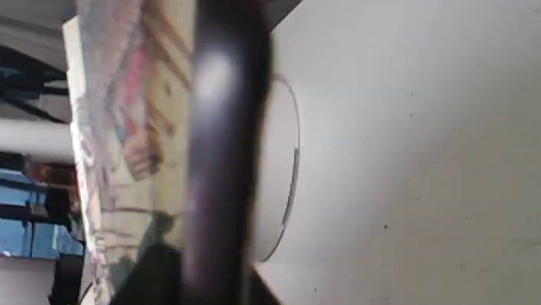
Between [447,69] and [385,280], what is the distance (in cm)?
11.1

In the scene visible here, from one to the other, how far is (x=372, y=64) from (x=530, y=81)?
0.447 feet

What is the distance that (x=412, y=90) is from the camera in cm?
36.1

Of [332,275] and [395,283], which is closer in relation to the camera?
[395,283]

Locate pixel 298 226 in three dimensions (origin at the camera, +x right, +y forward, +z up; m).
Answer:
(0.019, 0.486, -0.051)

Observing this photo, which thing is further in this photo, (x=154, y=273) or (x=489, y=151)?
(x=489, y=151)

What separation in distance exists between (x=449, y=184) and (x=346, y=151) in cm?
11.1

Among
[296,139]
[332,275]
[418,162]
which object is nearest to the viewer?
[418,162]

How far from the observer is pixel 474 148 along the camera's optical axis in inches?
12.05

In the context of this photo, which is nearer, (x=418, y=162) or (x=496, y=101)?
(x=496, y=101)

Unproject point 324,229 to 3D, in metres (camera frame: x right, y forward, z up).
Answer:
(0.033, 0.443, -0.048)

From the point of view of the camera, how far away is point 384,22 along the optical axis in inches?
15.74

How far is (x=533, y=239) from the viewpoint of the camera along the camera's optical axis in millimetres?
265

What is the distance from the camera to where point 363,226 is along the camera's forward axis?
39.2 centimetres

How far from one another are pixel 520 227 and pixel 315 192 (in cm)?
20.1

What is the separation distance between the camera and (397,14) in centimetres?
38.5

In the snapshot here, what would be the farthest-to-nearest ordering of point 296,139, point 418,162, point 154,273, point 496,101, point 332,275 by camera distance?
point 296,139 → point 332,275 → point 418,162 → point 496,101 → point 154,273

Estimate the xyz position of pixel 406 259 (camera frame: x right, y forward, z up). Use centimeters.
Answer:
(6.5, 34.6, -5.2)

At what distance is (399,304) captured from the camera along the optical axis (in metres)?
0.35

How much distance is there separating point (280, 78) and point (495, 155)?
0.28 m

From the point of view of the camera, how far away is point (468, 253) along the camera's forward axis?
30.1 centimetres

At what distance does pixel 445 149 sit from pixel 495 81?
0.136 ft

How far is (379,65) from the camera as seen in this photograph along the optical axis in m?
0.40
